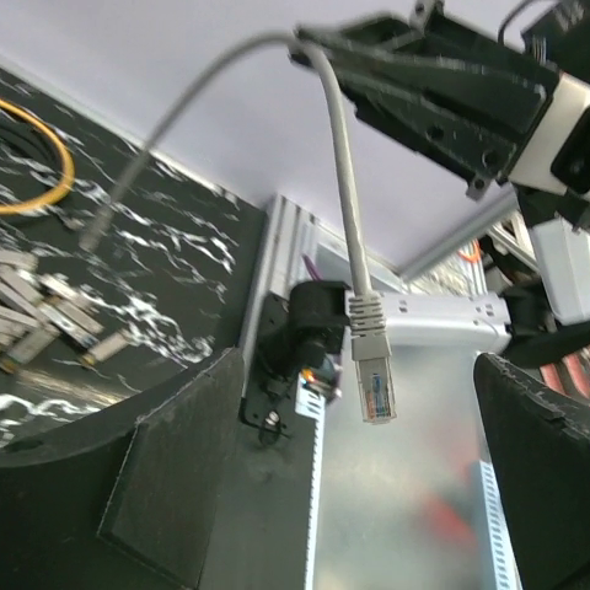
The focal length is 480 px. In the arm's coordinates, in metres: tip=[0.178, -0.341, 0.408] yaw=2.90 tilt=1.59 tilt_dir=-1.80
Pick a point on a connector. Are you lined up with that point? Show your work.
Connector: at (369, 387)
Going straight down, the gripper lands at: (44, 576)
Error right in the picture ≈ 0.014 m
Error up in the picture ≈ 0.001 m
Picture right, in the arm's axes = (cos(yaw), sin(yaw)) = (cos(2.90), sin(2.90)) = (-0.971, 0.239)
Picture up, in the arm's axes = (-sin(yaw), cos(yaw)) = (-0.239, -0.971)
Move = error right * picture right + error up * picture up = 0.014 * (-0.971, 0.239) + 0.001 * (-0.239, -0.971) = (-0.014, 0.002) m
New position = tip + move = (0.178, -0.341) + (-0.014, 0.002) = (0.164, -0.339) m
Distance to move = sqrt((-0.014)^2 + 0.002^2) = 0.014 m
Lined up (within 0.02 m)? 0.014 < 0.02, so yes
